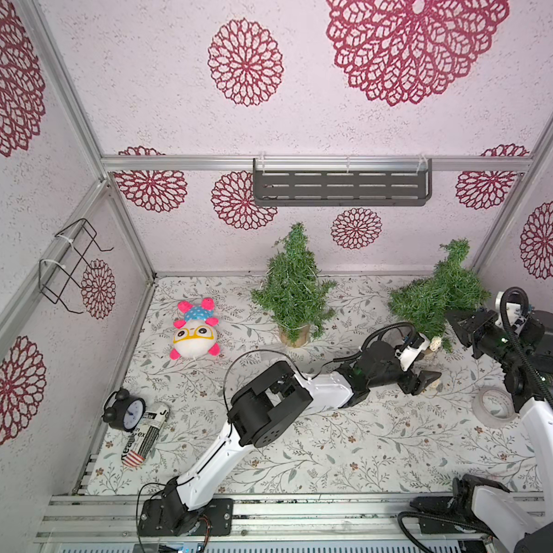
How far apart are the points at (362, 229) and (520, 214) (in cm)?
47.3
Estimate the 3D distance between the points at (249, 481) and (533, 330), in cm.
67.3
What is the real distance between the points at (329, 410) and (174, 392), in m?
0.431
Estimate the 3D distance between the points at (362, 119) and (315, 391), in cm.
69.4
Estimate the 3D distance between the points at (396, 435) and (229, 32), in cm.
100.7
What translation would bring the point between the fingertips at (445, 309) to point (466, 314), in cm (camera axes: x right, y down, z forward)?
2.8, 1.0, -3.3
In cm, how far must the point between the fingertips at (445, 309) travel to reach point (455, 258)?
12.1
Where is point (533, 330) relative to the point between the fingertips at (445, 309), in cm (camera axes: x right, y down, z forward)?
6.9, 3.3, -17.9
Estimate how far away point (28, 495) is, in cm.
72.1
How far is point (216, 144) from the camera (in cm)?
92.4
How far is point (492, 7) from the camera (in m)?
0.709
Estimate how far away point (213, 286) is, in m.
1.204
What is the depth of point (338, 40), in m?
0.750
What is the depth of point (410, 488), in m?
0.796
